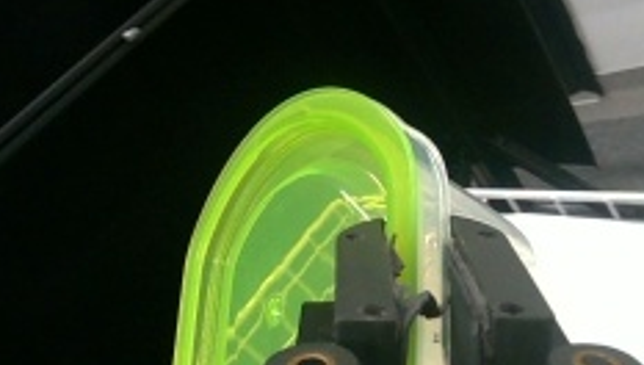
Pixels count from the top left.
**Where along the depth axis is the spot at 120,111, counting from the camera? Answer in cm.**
I'd say 110.5 centimeters.

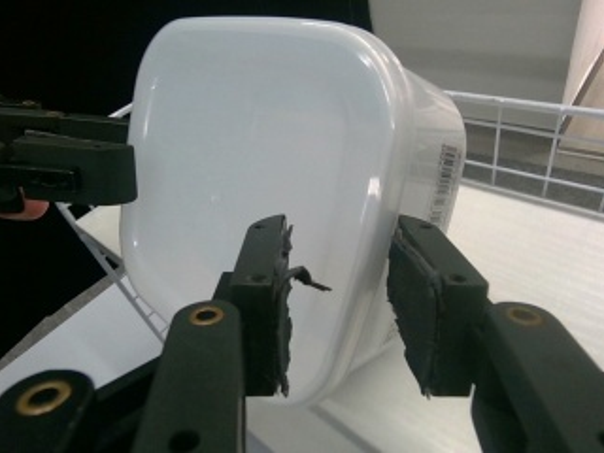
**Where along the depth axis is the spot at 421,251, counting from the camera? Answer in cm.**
I'd say 8.9 centimeters.

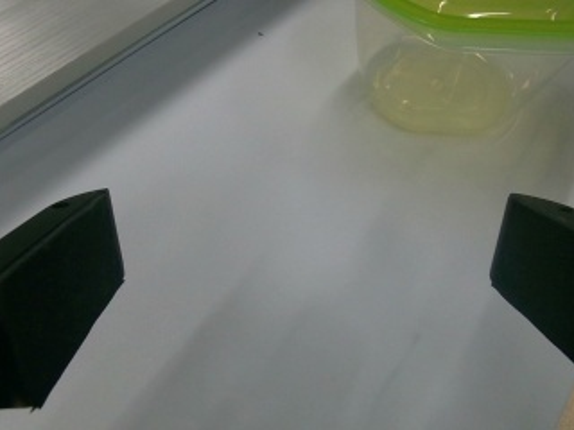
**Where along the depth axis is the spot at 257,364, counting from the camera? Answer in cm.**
I'd say 12.3 centimeters.

